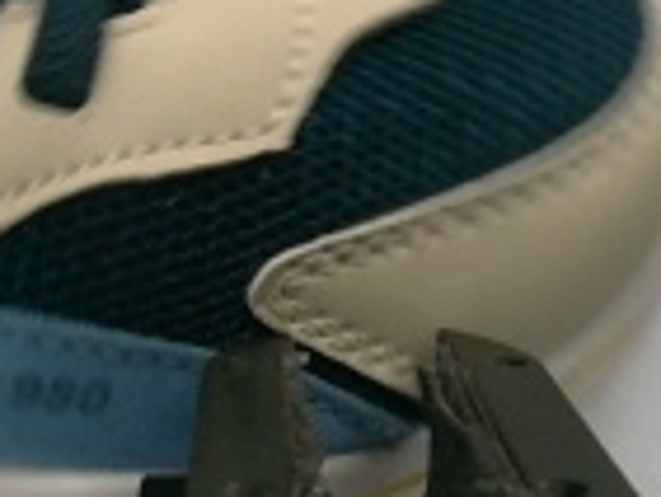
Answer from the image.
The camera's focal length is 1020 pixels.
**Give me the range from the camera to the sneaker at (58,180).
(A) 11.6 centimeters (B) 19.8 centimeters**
(A) 11.6 centimeters

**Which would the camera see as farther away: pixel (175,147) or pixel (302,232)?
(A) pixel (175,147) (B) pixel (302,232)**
(A) pixel (175,147)

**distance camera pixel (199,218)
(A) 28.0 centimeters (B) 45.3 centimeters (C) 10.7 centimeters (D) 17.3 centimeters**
(C) 10.7 centimeters

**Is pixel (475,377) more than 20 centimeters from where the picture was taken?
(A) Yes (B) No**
(B) No

